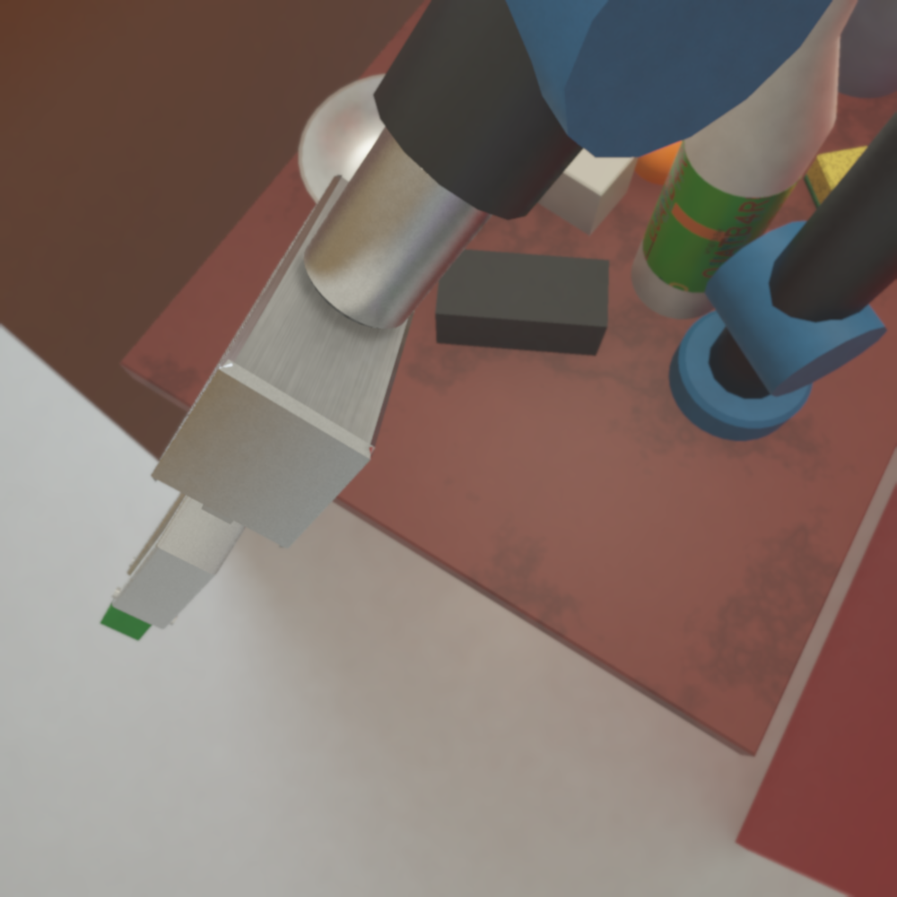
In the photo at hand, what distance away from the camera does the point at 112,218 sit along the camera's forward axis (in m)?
0.79

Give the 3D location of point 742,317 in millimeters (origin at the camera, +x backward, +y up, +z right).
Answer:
(-469, 80, 180)

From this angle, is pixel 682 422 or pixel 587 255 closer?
pixel 682 422

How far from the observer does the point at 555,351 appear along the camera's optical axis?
1.932 feet

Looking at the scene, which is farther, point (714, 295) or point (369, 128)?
point (369, 128)

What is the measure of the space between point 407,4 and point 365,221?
3.363 feet

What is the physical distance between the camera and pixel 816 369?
0.47m

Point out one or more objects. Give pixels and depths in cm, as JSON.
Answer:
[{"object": "block", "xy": [524, 302], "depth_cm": 55.3}]

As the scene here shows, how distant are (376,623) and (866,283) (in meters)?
1.02

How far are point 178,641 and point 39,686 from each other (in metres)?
0.23

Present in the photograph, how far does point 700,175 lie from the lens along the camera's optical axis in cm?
46.5

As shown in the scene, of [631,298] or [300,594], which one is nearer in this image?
[631,298]

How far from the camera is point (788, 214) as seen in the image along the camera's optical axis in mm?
633

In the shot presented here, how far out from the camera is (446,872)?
1.16 metres

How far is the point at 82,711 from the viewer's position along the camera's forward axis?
123.7 cm

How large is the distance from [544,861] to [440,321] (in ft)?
3.12

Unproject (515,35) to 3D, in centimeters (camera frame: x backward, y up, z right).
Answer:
(-18.1, 9.8, 1.6)

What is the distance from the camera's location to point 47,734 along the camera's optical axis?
4.021 feet
